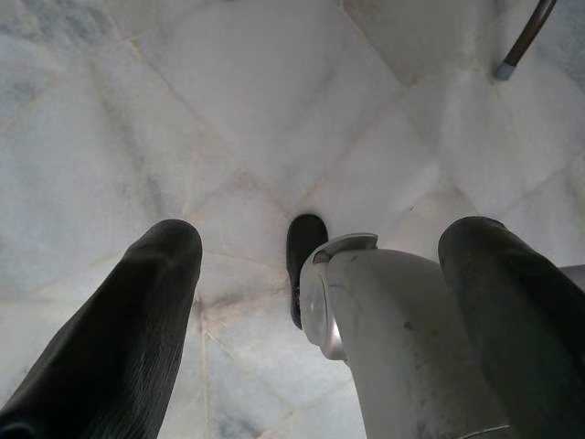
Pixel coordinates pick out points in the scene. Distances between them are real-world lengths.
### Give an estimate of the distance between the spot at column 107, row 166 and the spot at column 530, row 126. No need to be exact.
27 in

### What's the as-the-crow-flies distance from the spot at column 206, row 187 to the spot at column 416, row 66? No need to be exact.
15 in

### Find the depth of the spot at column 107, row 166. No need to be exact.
23 in

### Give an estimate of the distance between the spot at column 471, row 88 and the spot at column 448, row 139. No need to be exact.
4 in

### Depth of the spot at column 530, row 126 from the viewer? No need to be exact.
24 in

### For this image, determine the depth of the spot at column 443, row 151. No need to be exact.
24 in

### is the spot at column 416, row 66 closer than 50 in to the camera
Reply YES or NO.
YES

